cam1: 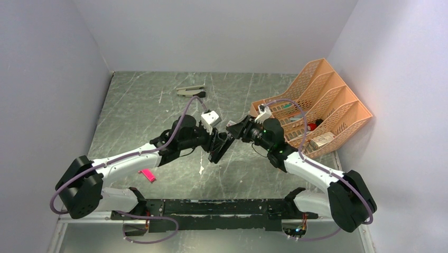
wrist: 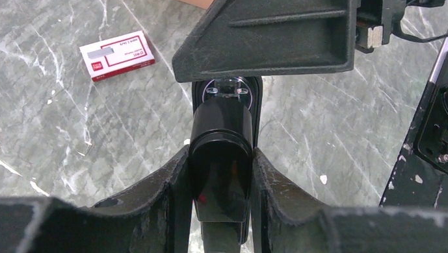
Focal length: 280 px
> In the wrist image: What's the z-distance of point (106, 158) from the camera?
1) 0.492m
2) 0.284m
2
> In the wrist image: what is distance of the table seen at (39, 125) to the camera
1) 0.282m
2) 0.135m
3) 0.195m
1
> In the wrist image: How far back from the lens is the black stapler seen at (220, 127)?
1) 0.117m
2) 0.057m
1
